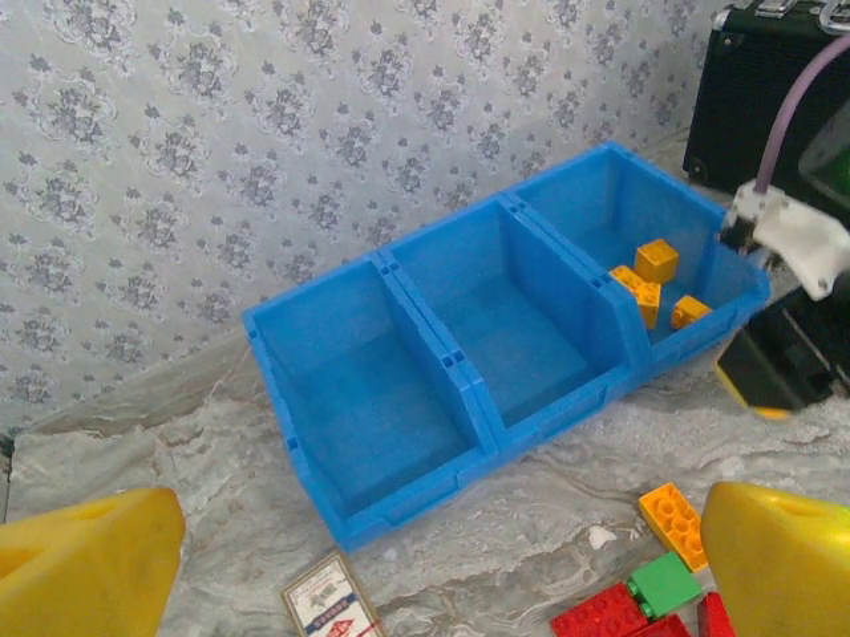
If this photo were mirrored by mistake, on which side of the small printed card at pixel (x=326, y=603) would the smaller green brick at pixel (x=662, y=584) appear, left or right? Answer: Left
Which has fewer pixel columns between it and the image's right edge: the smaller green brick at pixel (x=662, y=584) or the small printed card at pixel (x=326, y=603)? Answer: The smaller green brick
